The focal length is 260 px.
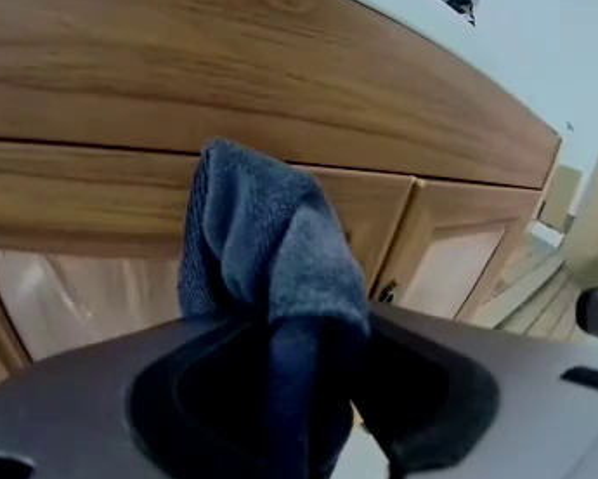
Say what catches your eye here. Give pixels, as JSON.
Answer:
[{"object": "cabinet doors", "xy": [54, 271]}]

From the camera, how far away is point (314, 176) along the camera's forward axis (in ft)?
0.374

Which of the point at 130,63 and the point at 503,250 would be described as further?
the point at 503,250

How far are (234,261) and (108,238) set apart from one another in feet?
0.187

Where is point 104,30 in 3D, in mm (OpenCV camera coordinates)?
(-61, -60, 52)

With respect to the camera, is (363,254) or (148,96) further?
(363,254)

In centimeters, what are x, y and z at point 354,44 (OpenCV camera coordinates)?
(2.3, -7.8, 8.5)

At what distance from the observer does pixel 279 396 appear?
7.7 cm

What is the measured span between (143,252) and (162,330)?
0.153 ft

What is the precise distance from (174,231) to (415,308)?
243 millimetres

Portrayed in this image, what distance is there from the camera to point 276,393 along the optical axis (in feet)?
0.254

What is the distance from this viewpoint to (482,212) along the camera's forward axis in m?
0.207

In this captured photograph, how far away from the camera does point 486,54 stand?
116 millimetres

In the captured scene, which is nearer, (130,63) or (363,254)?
(130,63)

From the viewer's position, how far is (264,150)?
9.8 centimetres

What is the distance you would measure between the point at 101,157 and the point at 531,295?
150.0 cm

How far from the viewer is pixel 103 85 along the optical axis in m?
0.062

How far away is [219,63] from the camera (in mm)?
72
